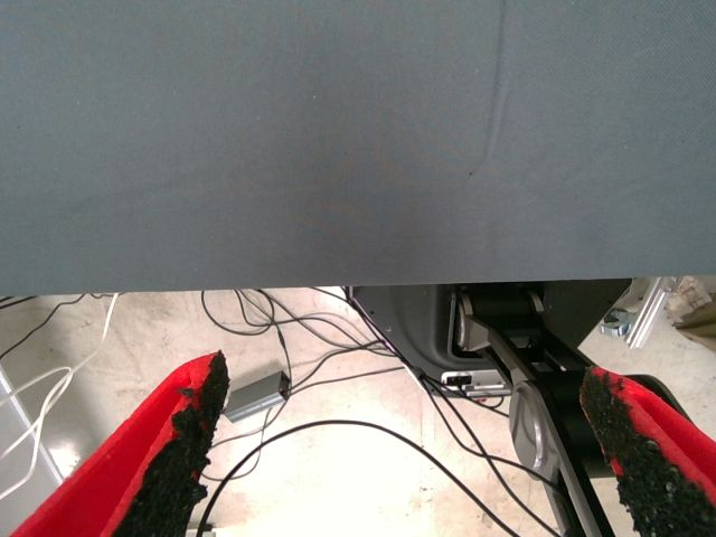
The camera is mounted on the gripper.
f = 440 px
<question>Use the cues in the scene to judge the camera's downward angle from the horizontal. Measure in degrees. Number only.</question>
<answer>63</answer>
